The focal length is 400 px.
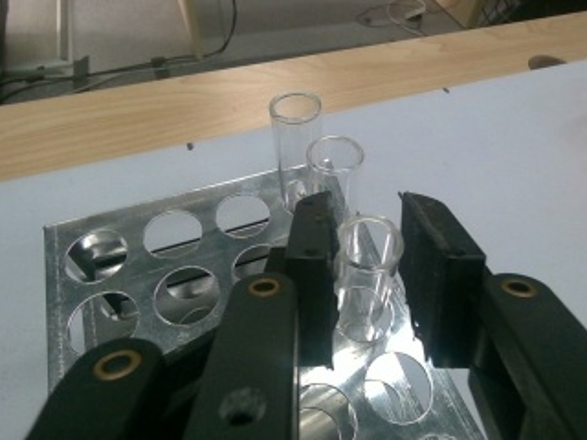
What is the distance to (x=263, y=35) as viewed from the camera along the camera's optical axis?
1.582 m

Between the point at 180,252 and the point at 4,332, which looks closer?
the point at 180,252

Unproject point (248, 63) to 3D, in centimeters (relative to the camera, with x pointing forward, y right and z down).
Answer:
(147.3, -16.1, -57.4)

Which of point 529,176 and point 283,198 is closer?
point 283,198

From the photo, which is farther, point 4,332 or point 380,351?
point 4,332

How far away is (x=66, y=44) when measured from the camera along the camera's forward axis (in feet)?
4.954

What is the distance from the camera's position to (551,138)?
27.8 centimetres

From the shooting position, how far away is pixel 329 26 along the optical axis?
1646 mm

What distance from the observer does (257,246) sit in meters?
0.132

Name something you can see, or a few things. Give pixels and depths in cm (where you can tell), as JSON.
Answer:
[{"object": "metal rack", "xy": [121, 275], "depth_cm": 12.6}, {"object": "clear glass tube", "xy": [369, 275]}]

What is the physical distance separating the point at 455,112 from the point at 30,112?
31.7cm

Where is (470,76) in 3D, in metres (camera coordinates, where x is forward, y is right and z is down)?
(0.354, 0.164, -0.133)

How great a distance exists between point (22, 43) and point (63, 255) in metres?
1.765

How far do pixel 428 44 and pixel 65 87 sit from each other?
1352mm

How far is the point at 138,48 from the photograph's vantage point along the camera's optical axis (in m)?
1.523

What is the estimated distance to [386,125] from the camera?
280mm

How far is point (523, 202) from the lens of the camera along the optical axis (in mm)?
242

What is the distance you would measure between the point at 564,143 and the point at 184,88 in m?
0.295
